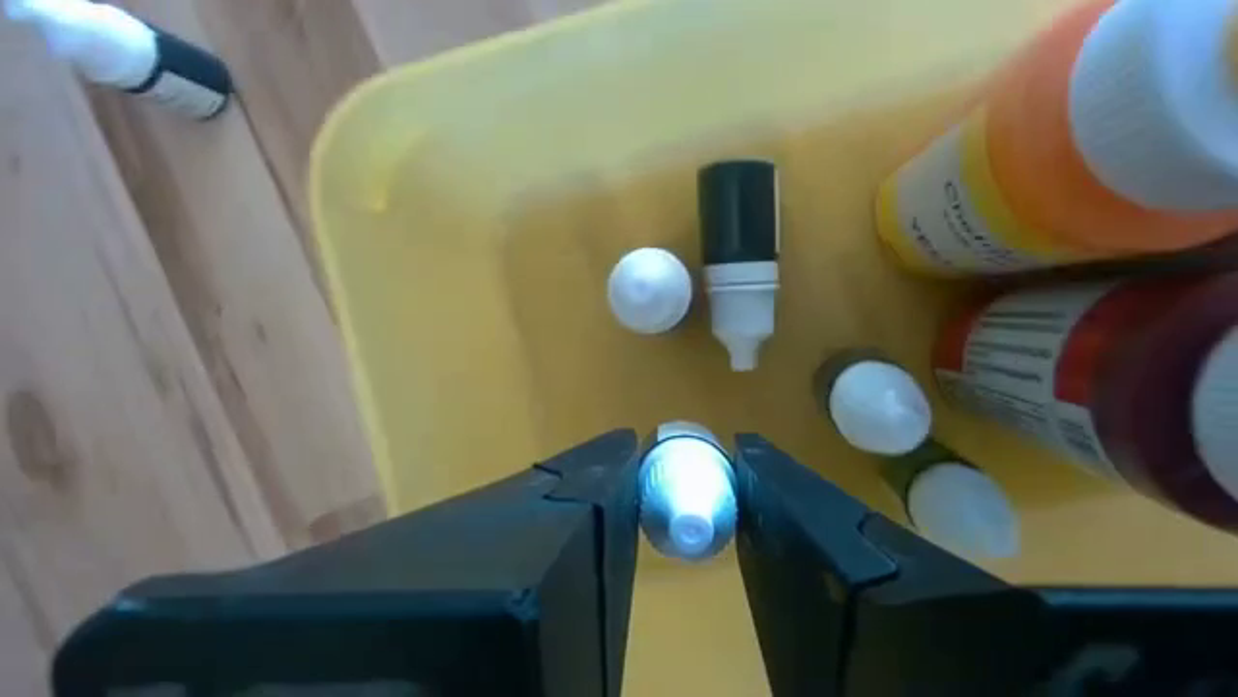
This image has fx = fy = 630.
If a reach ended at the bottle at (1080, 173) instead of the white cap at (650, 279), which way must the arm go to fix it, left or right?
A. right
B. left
B
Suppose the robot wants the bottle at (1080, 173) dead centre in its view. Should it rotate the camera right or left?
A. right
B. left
A
